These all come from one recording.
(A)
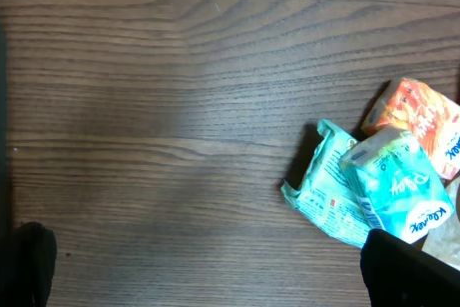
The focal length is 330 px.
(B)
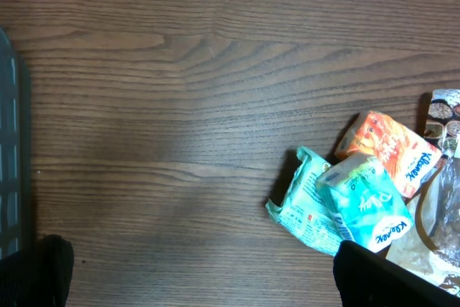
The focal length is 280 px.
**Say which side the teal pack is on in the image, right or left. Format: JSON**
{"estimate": "right"}

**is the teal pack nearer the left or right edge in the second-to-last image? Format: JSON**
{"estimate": "right"}

